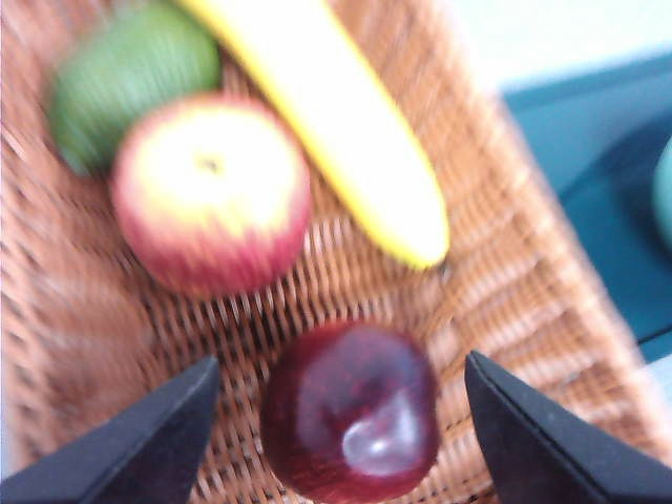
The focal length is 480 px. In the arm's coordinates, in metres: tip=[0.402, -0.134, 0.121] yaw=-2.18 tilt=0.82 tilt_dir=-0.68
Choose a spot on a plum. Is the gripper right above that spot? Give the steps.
Plum: at (349, 411)
Where the gripper would land: (341, 383)
Offset right in the image ~ 0.003 m
Offset up in the image ~ -0.008 m
Image right, in the arm's axes = (cos(yaw), sin(yaw)) = (cos(-2.18), sin(-2.18)) = (-0.572, -0.820)
Image up, in the arm's axes = (-sin(yaw), cos(yaw)) = (0.820, -0.572)
Move = offset right * image right + offset up * image up = 0.003 * (-0.572, -0.820) + (-0.008) * (0.820, -0.572) = (-0.008, 0.002) m
New position = tip + move = (0.402, -0.134) + (-0.008, 0.002) = (0.394, -0.132) m
Distance to move = sqrt((-0.008)**2 + 0.002**2) = 0.008 m
Lined up (within 0.02 m)? 0.008 < 0.02, so yes
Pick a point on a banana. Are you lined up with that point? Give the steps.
Banana: at (331, 116)
Where the gripper would land: (341, 383)
Offset right in the image ~ -0.003 m
Offset up in the image ~ 0.108 m
Image right, in the arm's axes = (cos(yaw), sin(yaw)) = (cos(-2.18), sin(-2.18)) = (-0.572, -0.820)
Image up, in the arm's axes = (-sin(yaw), cos(yaw)) = (0.820, -0.572)
Move = offset right * image right + offset up * image up = -0.003 * (-0.572, -0.820) + 0.108 * (0.820, -0.572) = (0.090, -0.059) m
New position = tip + move = (0.402, -0.134) + (0.090, -0.059) = (0.492, -0.193) m
Distance to move = sqrt(0.090**2 + (-0.059)**2) = 0.108 m
Lined up (within 0.02 m)? 0.108 >= 0.02, so no
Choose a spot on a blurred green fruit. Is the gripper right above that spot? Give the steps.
Blurred green fruit: at (131, 82)
Where the gripper would land: (341, 383)
Offset right in the image ~ -0.081 m
Offset up in the image ~ 0.112 m
Image right, in the arm's axes = (cos(yaw), sin(yaw)) = (cos(-2.18), sin(-2.18)) = (-0.572, -0.820)
Image up, in the arm's axes = (-sin(yaw), cos(yaw)) = (0.820, -0.572)
Move = offset right * image right + offset up * image up = -0.081 * (-0.572, -0.820) + 0.112 * (0.820, -0.572) = (0.138, 0.002) m
New position = tip + move = (0.402, -0.134) + (0.138, 0.002) = (0.540, -0.132) m
Distance to move = sqrt(0.138**2 + 0.002**2) = 0.138 m
Lined up (within 0.02 m)? 0.138 >= 0.02, so no
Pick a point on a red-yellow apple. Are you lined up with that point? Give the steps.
Red-yellow apple: at (212, 194)
Where the gripper would land: (341, 383)
Offset right in the image ~ -0.042 m
Offset up in the image ~ 0.057 m
Image right, in the arm's axes = (cos(yaw), sin(yaw)) = (cos(-2.18), sin(-2.18)) = (-0.572, -0.820)
Image up, in the arm's axes = (-sin(yaw), cos(yaw)) = (0.820, -0.572)
Move = offset right * image right + offset up * image up = -0.042 * (-0.572, -0.820) + 0.057 * (0.820, -0.572) = (0.071, 0.002) m
New position = tip + move = (0.402, -0.134) + (0.071, 0.002) = (0.473, -0.132) m
Distance to move = sqrt(0.071**2 + 0.002**2) = 0.071 m
Lined up (within 0.02 m)? 0.071 >= 0.02, so no
